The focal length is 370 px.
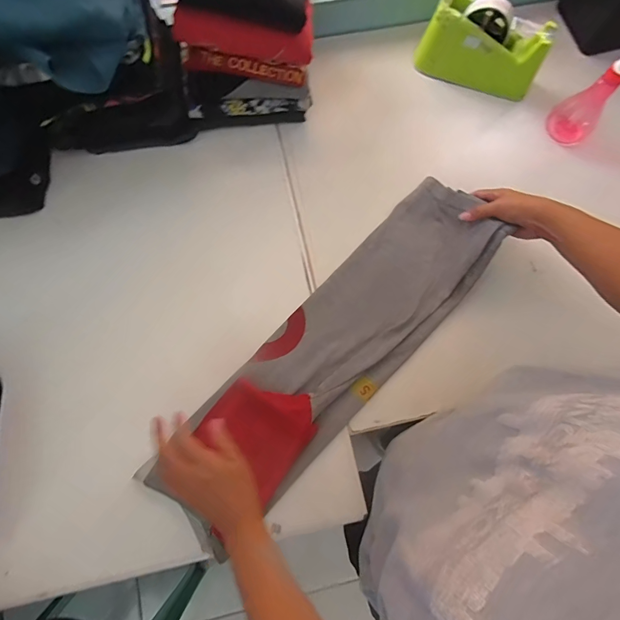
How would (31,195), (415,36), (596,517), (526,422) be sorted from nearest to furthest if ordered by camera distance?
(596,517)
(526,422)
(31,195)
(415,36)

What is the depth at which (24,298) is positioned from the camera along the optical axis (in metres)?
0.577

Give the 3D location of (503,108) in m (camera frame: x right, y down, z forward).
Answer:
(0.343, -0.358, 0.671)

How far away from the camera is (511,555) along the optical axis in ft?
0.765

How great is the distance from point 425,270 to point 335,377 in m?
0.218

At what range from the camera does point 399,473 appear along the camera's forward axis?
0.433 metres

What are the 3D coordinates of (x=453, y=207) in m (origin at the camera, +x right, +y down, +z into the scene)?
(0.218, -0.157, 0.577)

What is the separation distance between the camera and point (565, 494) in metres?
0.242

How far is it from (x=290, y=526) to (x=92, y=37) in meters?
0.660

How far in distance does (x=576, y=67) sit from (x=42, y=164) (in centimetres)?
92.5

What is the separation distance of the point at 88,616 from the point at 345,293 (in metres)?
1.091

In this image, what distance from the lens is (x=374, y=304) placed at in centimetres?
58.3

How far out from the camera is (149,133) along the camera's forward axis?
59.1 cm

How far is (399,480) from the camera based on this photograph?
41.6 cm

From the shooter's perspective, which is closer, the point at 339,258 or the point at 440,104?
the point at 339,258

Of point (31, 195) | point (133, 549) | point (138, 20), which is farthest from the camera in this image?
point (31, 195)

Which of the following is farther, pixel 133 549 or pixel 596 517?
pixel 133 549

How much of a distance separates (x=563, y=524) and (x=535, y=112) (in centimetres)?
69.5

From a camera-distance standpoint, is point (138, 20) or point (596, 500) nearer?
point (596, 500)

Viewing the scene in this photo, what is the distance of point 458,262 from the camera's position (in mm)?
573

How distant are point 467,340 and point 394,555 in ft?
1.164

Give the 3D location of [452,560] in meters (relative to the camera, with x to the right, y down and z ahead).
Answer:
(0.094, 0.165, 0.253)

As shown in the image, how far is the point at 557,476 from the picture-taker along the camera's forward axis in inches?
10.01
